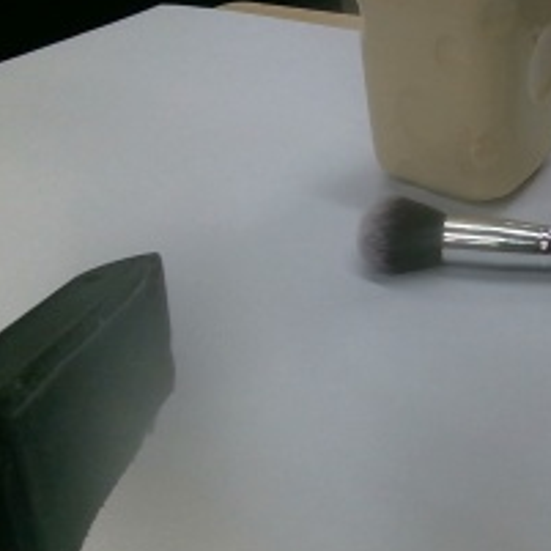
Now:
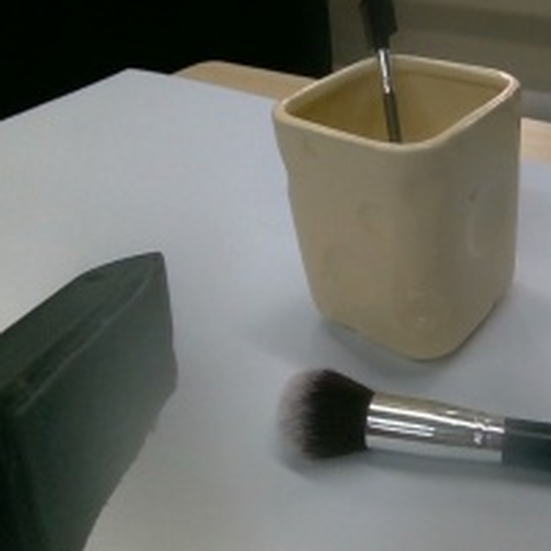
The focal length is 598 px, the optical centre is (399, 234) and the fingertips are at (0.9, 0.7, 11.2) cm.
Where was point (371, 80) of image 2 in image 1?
out of view
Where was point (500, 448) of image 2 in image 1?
out of view
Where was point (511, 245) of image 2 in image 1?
out of view
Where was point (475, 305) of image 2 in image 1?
[531, 153]
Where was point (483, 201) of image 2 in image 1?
[543, 47]
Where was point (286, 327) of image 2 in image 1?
[351, 186]
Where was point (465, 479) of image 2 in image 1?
[533, 284]
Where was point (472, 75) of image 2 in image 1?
out of view
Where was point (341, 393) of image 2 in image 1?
[417, 212]
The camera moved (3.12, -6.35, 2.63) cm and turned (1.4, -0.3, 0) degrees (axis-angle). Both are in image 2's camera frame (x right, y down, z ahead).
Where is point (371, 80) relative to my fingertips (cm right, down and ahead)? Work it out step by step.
In image 1: out of view, so can't triangulate
Depth by eye ~ 27.7 cm
Right of the camera = (x - centre x) * depth / focal length = (371 - 399) * 27.7 / 598 = -1.3 cm
Down from the camera = (y - centre y) * depth / focal length = (80 - 234) * 27.7 / 598 = -7.1 cm
Offset = (right, down, depth) - fingertips = (-1.3, -7.1, 27.7) - (0.9, 0.7, 11.2) = (-2.2, -7.8, 16.5) cm
If I closed now, would that point be between the fingertips? no
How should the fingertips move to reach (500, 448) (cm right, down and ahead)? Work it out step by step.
In image 1: out of view, so can't triangulate
Depth by eye ~ 21.2 cm
Right of the camera = (x - centre x) * depth / focal length = (500 - 399) * 21.2 / 598 = 3.6 cm
Down from the camera = (y - centre y) * depth / focal length = (448 - 234) * 21.2 / 598 = 7.6 cm
Offset = (right, down, depth) - fingertips = (3.6, 7.6, 21.2) - (0.9, 0.7, 11.2) = (2.7, 6.9, 10.0) cm
If I closed now, would that point be between the fingertips? no
